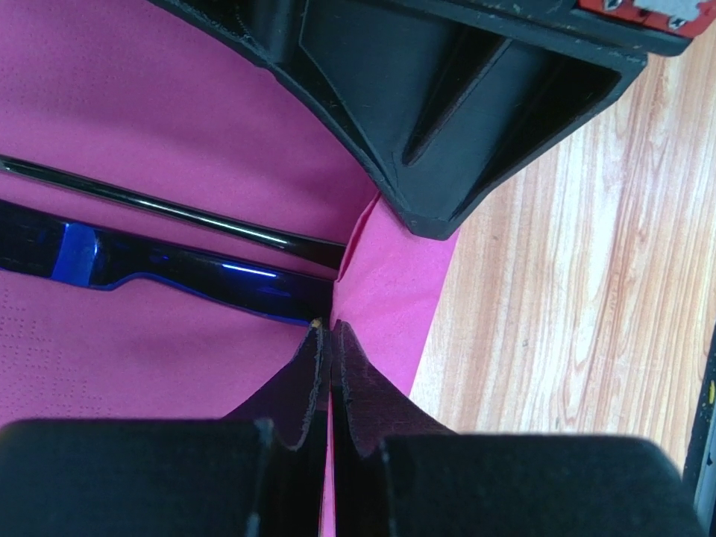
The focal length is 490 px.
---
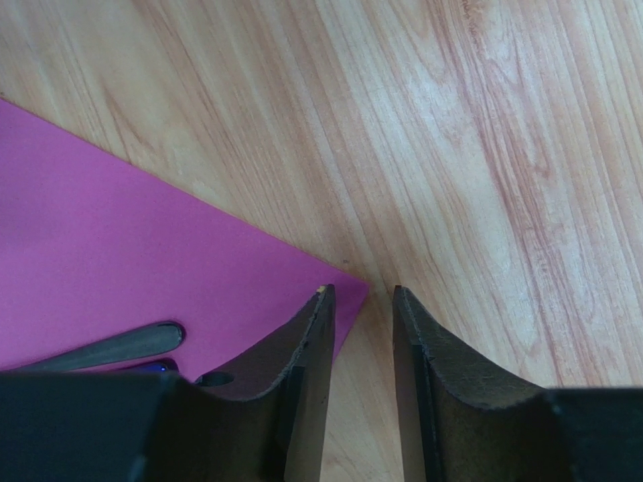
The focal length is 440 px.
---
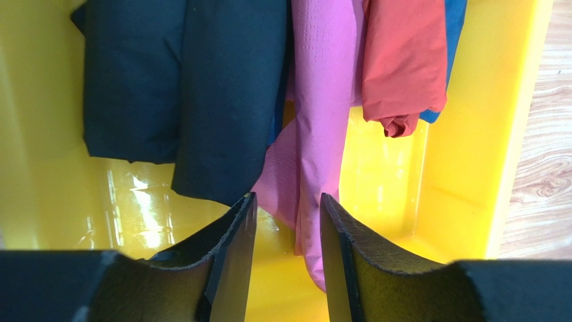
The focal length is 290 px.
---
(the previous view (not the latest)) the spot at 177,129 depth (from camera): 161 millimetres
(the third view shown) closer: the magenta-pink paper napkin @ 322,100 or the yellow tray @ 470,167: the magenta-pink paper napkin
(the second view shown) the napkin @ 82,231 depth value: 176 millimetres
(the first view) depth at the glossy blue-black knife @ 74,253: 138 millimetres
